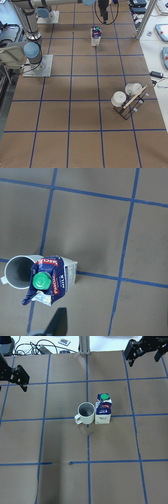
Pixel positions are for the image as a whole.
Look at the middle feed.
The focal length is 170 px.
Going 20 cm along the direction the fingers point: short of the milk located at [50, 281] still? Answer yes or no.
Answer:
no
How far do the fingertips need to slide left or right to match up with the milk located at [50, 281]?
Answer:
left: 10.9 cm
